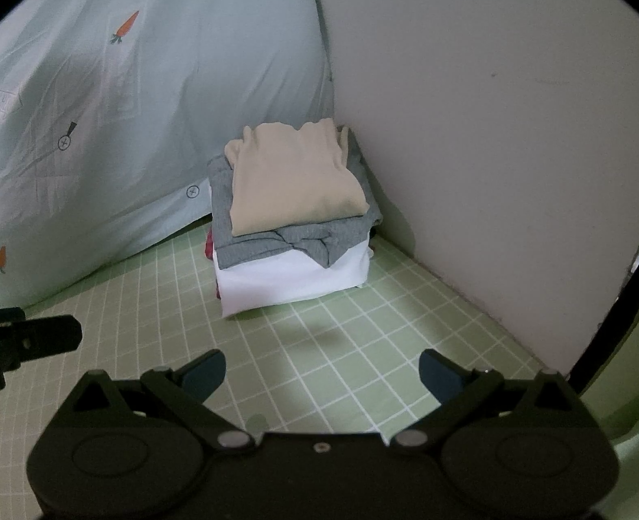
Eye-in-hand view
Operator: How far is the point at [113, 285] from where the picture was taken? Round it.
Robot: Around 47 cm.
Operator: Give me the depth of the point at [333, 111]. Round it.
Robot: It's 52 cm away.
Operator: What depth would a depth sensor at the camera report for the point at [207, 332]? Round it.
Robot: Depth: 36 cm.
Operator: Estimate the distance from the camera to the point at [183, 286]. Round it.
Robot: Maybe 45 cm.
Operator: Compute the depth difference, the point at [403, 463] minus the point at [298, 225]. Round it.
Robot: Depth difference is -33 cm.
